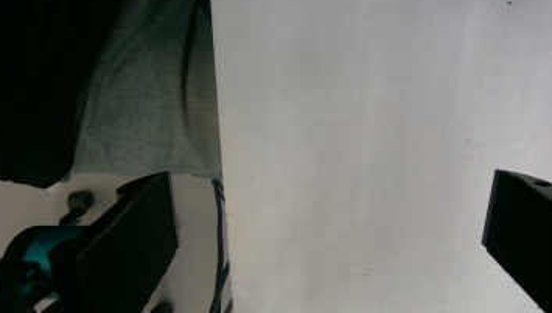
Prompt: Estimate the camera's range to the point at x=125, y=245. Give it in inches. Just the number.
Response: 3.0

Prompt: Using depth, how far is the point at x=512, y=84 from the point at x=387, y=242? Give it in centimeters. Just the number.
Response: 13.1

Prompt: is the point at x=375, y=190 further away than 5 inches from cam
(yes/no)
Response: yes

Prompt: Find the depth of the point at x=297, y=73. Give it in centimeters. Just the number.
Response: 21.9

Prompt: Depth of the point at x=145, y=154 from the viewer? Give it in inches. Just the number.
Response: 14.4

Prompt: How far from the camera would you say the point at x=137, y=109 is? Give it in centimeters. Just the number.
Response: 34.2

